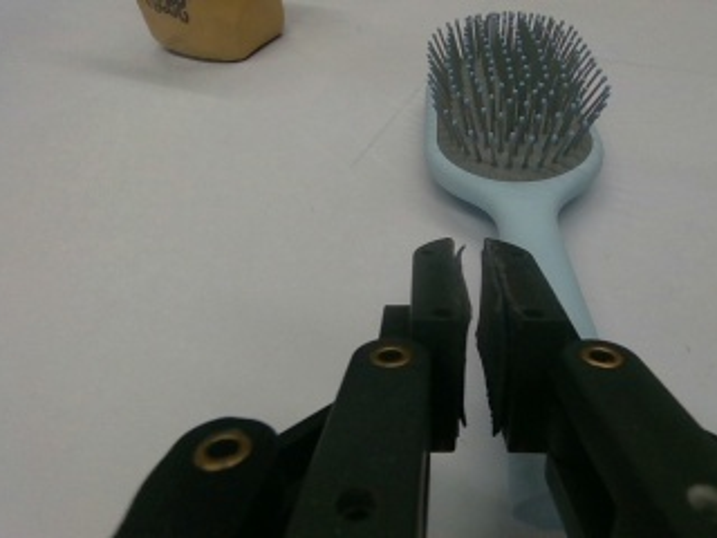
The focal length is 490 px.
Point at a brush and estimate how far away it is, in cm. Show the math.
Position in the image: (518, 84)
Opposite edges: (431, 171), (592, 177)
Apparent span = sqrt((592 - 431)^2 + (177 - 171)^2) = 161 px
Actual span ≈ 6.0 cm
Depth = focal length * actual span / apparent span = 490 * 6.0 / 161 = 18.3 cm
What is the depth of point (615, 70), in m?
0.264
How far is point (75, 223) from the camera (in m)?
0.202
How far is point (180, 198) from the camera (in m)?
0.210
